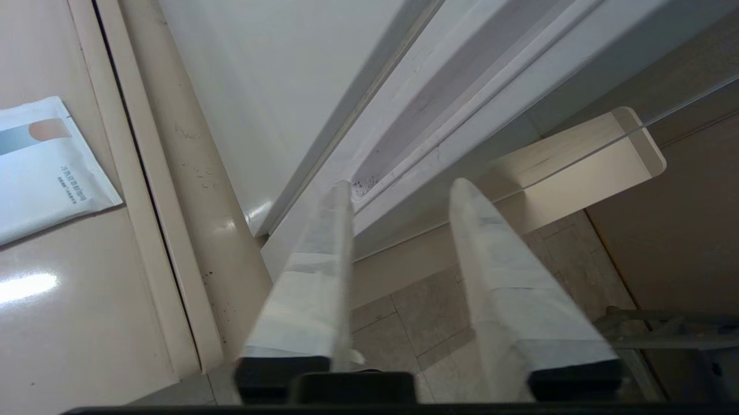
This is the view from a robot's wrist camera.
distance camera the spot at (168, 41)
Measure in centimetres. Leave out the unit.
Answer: 35.5
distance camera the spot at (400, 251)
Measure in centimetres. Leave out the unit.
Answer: 39.6
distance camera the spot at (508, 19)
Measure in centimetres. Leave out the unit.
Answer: 8.9
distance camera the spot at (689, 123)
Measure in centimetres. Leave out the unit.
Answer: 170.8
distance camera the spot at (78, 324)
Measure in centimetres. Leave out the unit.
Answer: 25.3
